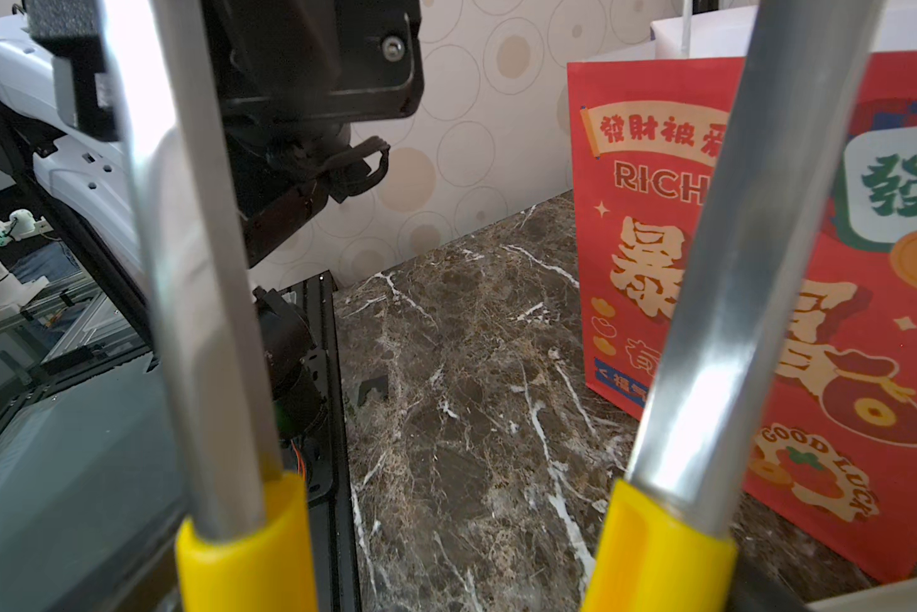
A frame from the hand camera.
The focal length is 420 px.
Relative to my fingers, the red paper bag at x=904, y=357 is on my right.
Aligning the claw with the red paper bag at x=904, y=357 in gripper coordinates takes 0.209 m to the right and 0.029 m down.
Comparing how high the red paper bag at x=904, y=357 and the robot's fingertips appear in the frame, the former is higher.
